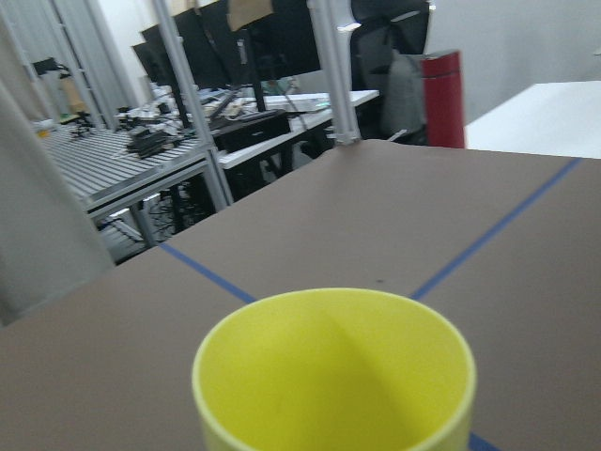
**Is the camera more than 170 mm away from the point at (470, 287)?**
Yes.

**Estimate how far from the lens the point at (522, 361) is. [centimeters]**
29.7 cm.

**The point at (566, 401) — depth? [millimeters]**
263 mm.

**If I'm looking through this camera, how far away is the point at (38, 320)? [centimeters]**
54.6 cm.

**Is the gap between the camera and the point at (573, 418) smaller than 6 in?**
No.

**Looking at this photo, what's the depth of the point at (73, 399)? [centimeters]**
39.6 cm.

